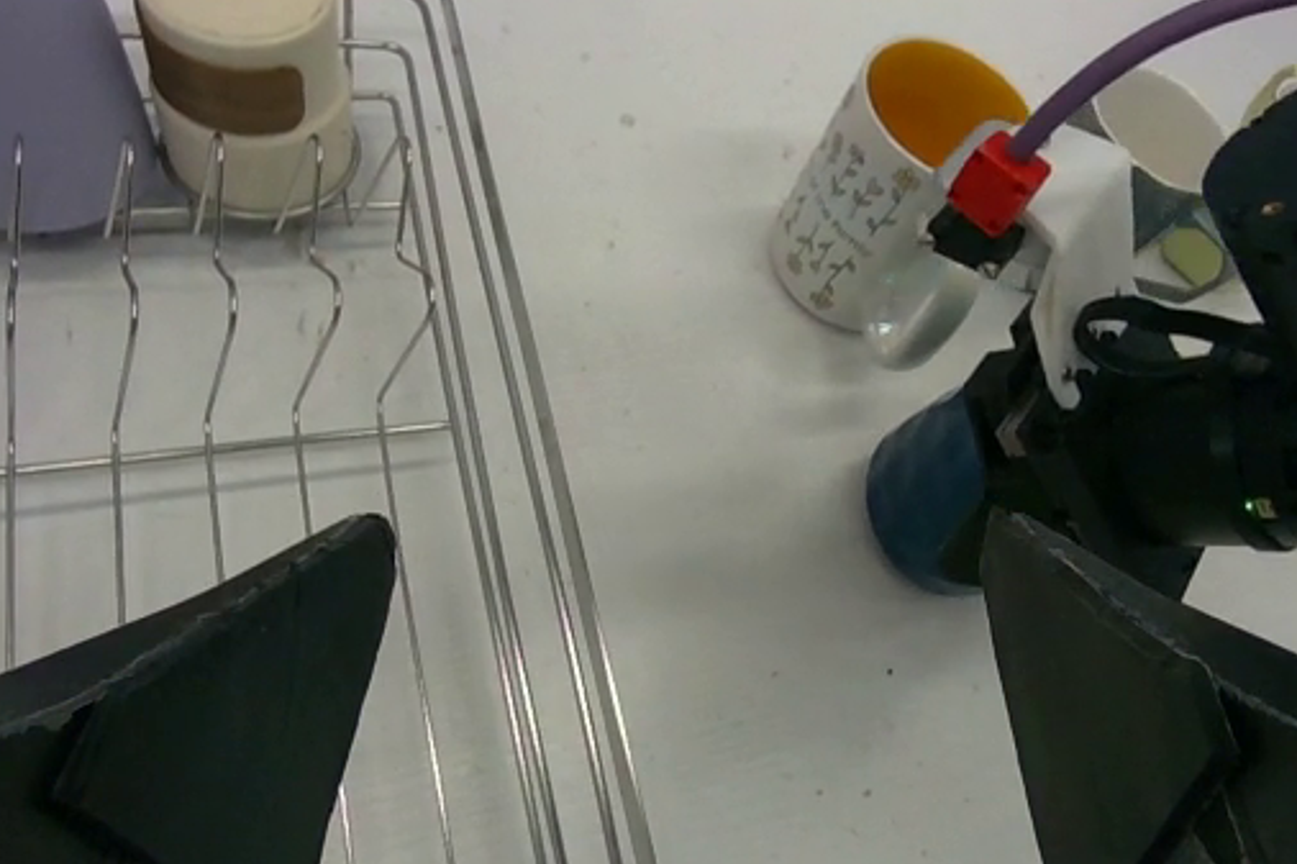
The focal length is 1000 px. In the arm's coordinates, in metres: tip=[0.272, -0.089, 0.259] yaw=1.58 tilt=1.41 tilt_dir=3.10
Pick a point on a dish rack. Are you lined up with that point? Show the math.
Dish rack: at (149, 398)
Spot straight below the gripper: (493, 846)
Error right in the picture ≈ -0.151 m
Error up in the picture ≈ 0.152 m
Picture right, in the arm's axes = (cos(yaw), sin(yaw)) = (cos(1.58), sin(1.58)) = (-0.009, 1.000)
Picture up, in the arm's axes = (-sin(yaw), cos(yaw)) = (-1.000, -0.009)
Move = error right × picture right + error up × picture up = -0.151 × (-0.009, 1.000) + 0.152 × (-1.000, -0.009) = (-0.151, -0.152) m
Goal = tip + move = (0.272, -0.089) + (-0.151, -0.152) = (0.121, -0.241) m
Distance to move = √((-0.151)² + (-0.152)²) = 0.214 m
Lined up (within 0.02 m)? 0.214 ≥ 0.02, so no
